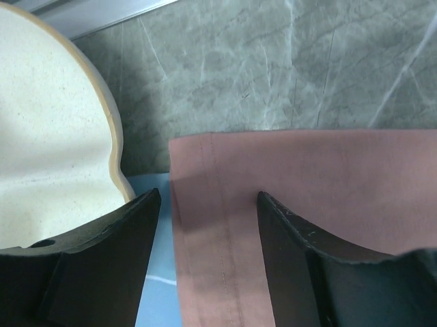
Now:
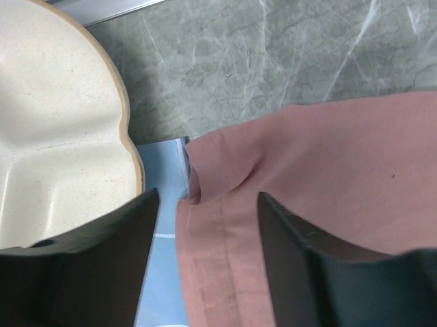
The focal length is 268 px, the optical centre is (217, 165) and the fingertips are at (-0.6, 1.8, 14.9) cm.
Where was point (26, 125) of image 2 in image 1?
[14, 150]
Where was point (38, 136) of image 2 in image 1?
[23, 166]
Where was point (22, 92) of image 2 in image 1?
[12, 111]
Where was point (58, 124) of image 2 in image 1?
[48, 149]
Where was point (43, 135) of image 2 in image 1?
[29, 164]
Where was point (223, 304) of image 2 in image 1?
out of view
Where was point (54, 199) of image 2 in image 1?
[47, 232]
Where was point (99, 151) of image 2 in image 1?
[89, 187]
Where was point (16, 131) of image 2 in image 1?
[3, 158]
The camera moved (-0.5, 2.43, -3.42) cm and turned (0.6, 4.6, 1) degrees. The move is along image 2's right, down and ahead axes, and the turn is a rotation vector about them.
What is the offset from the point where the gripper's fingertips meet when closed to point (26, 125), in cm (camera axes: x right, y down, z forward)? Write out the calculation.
Same point in image 1: (14, 150)
Lens distortion: small
Without the rotation = (14, 150) rotated by (-0.6, -4.6, -1) degrees = (-22, 156)
Disparity in x = -22 − 26 = -48 px
Pixels from centre = -22 − 217 = -239 px
Depth = (focal length × move right − pixels from centre × move ahead) / disparity = (268 × (-0.5) − (-239) × (-3.42)) / (-48) = (-134 − 817.38) / (-48) = -951.38 / (-48) = 19.8 cm
Right of the camera ≈ -14.3 cm
Down from the camera ≈ -3.0 cm
From the fingertips = (right, down, depth) − fingertips = (-14.3, -3.0, 19.8) − (-0.6, 1.8, 14.9) = (-13.7, -4.8, 4.9) cm
Between the fingers? no
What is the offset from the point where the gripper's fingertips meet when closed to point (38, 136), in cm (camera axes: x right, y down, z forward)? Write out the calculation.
Same point in image 1: (23, 166)
Lens distortion: small
Without the rotation = (23, 166) rotated by (-0.6, -4.6, -1) degrees = (-12, 173)
Disparity in x = -12 − 38 = -50 px
Pixels from centre = -12 − 217 = -229 px
Depth = (focal length × move right − pixels from centre × move ahead) / disparity = (268 × (-0.5) − (-229) × (-3.42)) / (-50) = (-134 − 783.18) / (-50) = -917.18 / (-50) = 18.3 cm
Right of the camera ≈ -12.4 cm
Down from the camera ≈ -2.0 cm
From the fingertips = (right, down, depth) − fingertips = (-12.4, -2.0, 18.3) − (-0.6, 1.8, 14.9) = (-11.8, -3.8, 3.4) cm
Between the fingers? no
